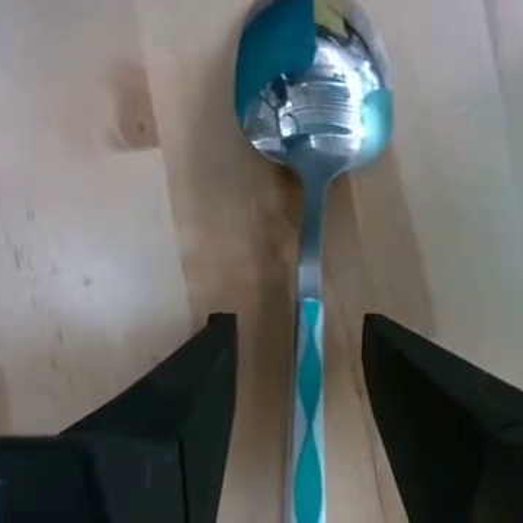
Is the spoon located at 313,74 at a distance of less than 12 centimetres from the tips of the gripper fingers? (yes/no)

Yes

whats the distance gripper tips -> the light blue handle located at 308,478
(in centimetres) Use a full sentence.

The light blue handle located at 308,478 lies roughly 3.2 centimetres from the fingertips.

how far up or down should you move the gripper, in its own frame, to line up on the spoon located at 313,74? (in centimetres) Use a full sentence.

The gripper's vertical error to the spoon located at 313,74, expressed in its own frame, is 5.8 centimetres up.

